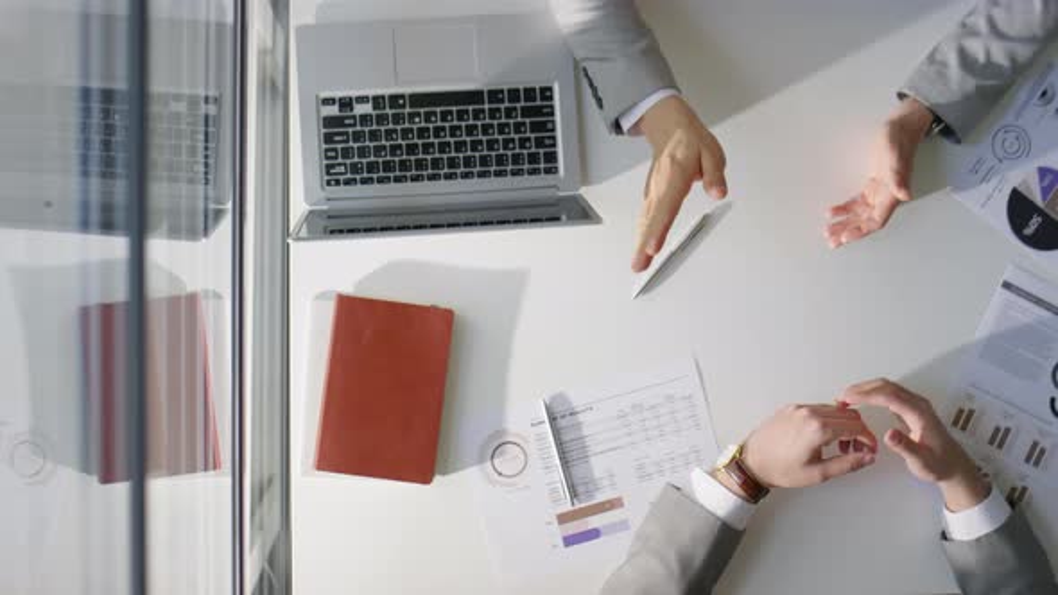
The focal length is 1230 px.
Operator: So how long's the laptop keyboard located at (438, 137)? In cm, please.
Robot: About 27.6 centimetres
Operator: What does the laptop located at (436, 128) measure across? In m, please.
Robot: About 0.320 metres
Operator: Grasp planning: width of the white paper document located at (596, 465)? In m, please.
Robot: About 0.191 metres
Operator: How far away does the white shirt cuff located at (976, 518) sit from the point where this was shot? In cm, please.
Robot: About 141.4 centimetres
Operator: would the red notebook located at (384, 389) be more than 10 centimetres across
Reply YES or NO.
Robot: YES
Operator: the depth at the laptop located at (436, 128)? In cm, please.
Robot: About 144.0 centimetres
